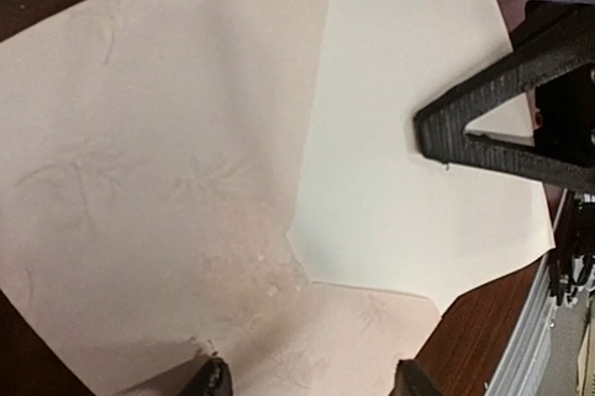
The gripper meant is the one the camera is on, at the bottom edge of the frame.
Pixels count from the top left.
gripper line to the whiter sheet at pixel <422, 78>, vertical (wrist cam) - Up 2.4 in.
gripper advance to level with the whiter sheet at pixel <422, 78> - 2.3 in.
